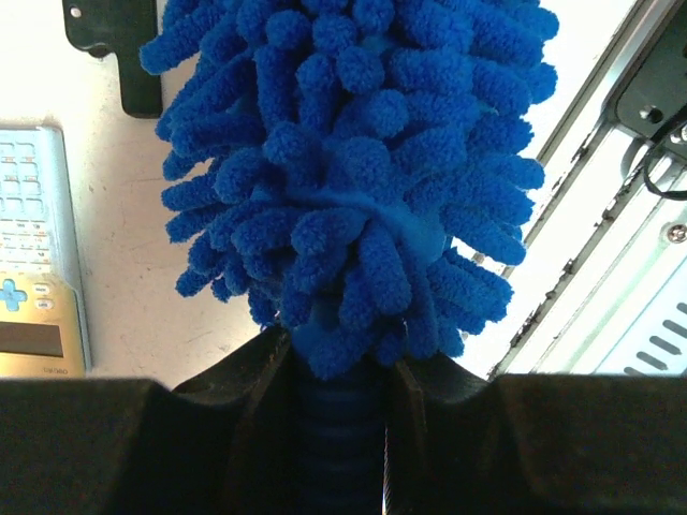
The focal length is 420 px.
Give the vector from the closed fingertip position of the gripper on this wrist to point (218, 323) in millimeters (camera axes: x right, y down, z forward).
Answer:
(-78, 24, 118)

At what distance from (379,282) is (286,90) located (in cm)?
4.8

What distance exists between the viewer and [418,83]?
3.57 inches

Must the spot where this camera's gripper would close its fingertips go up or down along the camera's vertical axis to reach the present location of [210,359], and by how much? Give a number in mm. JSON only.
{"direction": "down", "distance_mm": 49}

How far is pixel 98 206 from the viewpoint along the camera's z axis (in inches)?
10.23

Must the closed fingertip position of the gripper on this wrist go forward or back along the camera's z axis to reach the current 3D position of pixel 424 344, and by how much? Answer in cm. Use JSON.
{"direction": "back", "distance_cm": 5.3}

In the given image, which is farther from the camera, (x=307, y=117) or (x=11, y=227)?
(x=11, y=227)

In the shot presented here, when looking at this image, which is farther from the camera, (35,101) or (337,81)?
(35,101)

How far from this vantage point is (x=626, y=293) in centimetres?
22.9

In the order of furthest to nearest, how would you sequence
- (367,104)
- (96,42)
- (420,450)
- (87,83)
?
1. (87,83)
2. (96,42)
3. (367,104)
4. (420,450)

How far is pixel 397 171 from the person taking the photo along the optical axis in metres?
0.094

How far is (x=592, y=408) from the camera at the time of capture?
32 mm

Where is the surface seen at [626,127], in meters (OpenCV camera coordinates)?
(0.139, -0.064, 0.205)

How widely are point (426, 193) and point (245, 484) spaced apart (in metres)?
0.070

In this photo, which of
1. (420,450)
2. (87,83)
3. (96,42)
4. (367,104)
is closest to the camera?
(420,450)

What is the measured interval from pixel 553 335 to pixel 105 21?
0.301 metres

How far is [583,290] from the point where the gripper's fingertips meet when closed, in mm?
159

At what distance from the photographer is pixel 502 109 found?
0.096 metres

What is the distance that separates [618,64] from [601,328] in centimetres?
13.9

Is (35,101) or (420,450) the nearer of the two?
(420,450)

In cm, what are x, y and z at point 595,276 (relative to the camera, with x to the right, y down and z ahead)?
(13.8, 1.1, 23.0)

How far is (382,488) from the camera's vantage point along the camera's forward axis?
0.109 metres

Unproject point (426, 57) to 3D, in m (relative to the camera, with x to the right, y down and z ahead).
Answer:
(0.018, -0.042, 0.089)

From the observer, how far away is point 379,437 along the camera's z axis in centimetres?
10.6

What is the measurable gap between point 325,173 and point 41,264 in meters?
0.244

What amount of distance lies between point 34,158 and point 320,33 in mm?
233

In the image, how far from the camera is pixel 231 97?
10.2 centimetres
